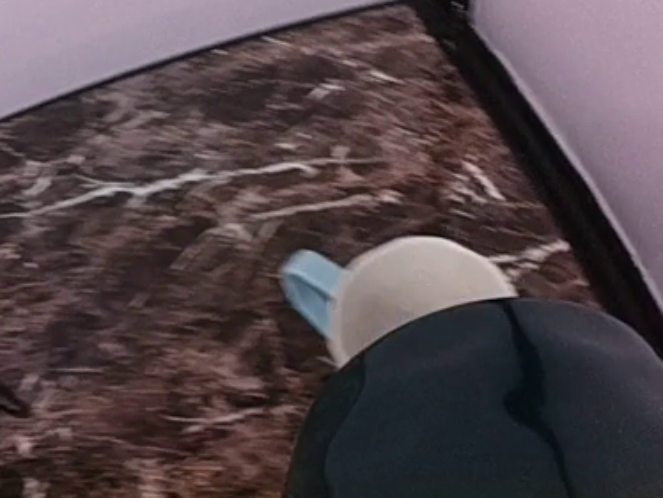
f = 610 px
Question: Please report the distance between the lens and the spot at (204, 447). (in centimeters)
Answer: About 34.2 cm.

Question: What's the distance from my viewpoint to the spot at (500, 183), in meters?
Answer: About 0.434 m.

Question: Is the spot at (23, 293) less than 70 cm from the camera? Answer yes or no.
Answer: Yes.

